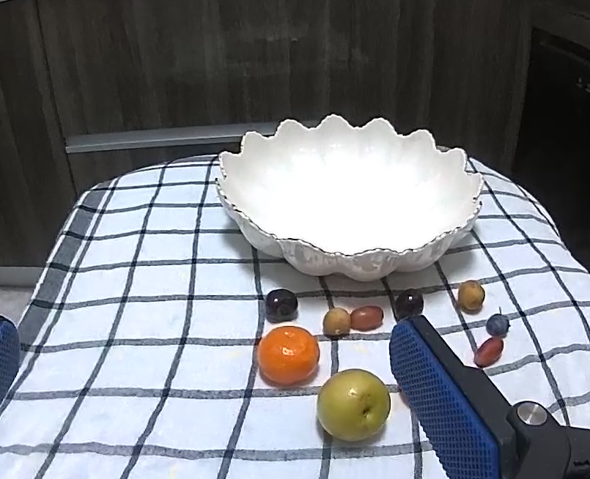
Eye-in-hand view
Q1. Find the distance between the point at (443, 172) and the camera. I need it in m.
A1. 0.510 metres

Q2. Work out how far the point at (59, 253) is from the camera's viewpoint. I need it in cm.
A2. 42.3 centimetres

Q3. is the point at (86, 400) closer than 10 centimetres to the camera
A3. no

